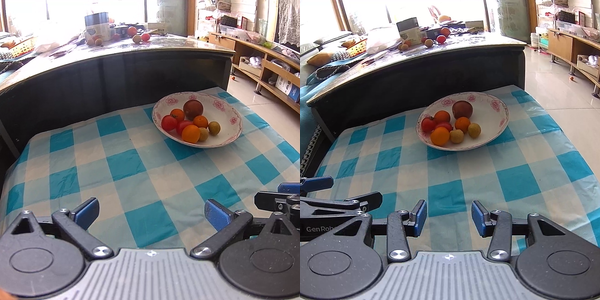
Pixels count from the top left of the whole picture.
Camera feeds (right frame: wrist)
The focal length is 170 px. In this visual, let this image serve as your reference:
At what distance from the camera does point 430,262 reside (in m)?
0.050

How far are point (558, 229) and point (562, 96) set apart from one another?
1.160 m

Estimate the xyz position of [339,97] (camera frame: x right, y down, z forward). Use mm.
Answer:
(-310, -154, 396)

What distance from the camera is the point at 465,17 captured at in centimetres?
197.1

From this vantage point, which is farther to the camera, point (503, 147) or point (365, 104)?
point (365, 104)

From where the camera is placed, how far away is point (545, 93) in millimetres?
963

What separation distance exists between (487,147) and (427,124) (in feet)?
0.383

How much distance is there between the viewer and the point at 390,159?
33.1 cm

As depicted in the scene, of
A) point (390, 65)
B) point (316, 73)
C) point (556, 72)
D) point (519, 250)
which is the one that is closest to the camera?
point (519, 250)

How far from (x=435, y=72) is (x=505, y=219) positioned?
37.4 cm

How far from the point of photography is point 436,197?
0.825ft

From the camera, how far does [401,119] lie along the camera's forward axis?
0.419 metres

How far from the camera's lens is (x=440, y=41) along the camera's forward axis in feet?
1.478

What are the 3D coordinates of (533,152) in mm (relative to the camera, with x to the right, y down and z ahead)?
(141, 2, 267)

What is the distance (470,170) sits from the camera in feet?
0.894

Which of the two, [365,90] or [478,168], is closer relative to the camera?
[478,168]

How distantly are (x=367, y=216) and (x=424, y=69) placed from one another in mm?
366

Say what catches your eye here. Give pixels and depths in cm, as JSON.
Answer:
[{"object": "flowered plate", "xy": [493, 120], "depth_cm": 32.7}, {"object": "checked cloth", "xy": [495, 175], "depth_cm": 25.5}, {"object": "fruits", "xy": [449, 126], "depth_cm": 31.4}]
